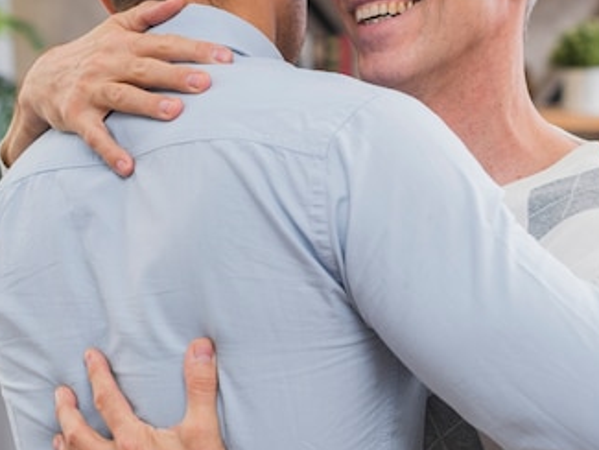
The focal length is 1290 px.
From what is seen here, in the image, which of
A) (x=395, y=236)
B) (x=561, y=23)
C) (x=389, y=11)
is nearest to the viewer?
(x=395, y=236)

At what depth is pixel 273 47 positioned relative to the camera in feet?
3.47

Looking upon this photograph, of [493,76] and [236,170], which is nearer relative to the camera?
[236,170]

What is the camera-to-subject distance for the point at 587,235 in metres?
1.14

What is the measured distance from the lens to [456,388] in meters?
0.93

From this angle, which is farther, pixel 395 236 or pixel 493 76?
pixel 493 76

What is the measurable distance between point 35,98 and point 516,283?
1.55 feet

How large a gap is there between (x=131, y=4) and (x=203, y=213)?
9.6 inches

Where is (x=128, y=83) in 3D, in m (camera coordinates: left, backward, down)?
(0.13, -0.99, -0.11)

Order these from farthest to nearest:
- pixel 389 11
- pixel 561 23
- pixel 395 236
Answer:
pixel 561 23 > pixel 389 11 > pixel 395 236

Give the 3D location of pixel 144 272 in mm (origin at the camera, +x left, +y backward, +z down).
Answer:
(114, -953, 35)

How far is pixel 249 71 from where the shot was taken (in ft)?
3.23

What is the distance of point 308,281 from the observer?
0.94 meters

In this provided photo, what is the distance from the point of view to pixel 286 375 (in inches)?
37.9

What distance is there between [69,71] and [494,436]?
1.50ft

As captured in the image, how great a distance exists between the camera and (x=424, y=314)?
0.91 metres

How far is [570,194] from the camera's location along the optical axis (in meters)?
1.20

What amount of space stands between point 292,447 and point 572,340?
23cm

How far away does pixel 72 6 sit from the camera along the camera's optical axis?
13.5ft

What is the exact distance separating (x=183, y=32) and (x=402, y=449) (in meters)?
0.38

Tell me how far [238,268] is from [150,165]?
0.10 m

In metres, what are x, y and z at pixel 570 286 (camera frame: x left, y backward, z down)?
(-0.19, -0.93, 0.04)

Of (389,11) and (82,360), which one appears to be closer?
(82,360)
